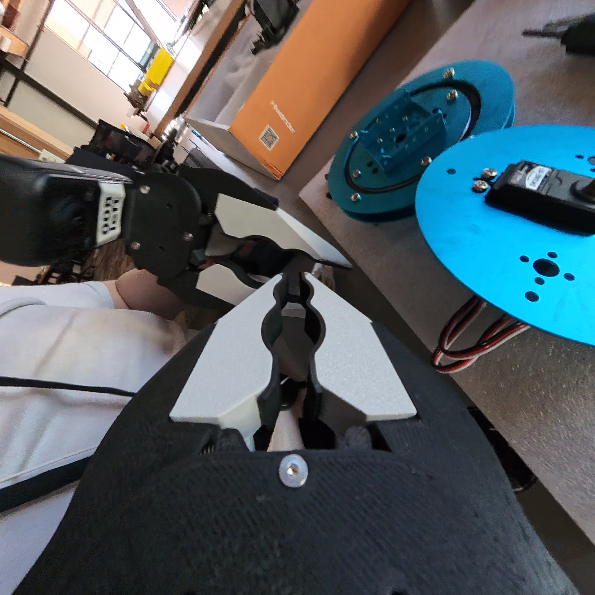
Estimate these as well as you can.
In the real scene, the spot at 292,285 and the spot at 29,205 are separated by 18.2 cm, point to point.
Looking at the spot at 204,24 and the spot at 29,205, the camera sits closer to the spot at 29,205.
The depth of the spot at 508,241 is 10.0 cm.
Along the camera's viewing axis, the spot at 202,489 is 4.8 cm out.
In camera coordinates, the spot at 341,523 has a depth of 4.3 cm.
